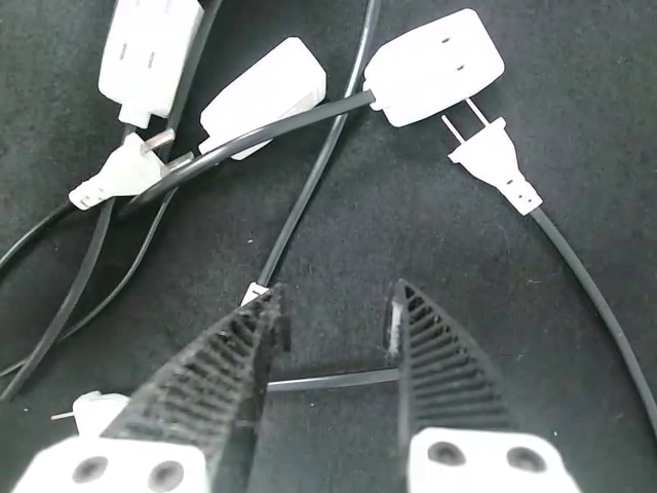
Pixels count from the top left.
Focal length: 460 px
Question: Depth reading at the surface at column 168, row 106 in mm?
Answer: Around 196 mm.

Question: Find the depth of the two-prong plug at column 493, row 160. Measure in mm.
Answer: Around 188 mm.

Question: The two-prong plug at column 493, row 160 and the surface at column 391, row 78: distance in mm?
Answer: Around 53 mm.

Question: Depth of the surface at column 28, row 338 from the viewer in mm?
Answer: Around 200 mm.

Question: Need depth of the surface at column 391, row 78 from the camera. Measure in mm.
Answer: Around 175 mm.

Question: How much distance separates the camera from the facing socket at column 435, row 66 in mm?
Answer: Around 176 mm.

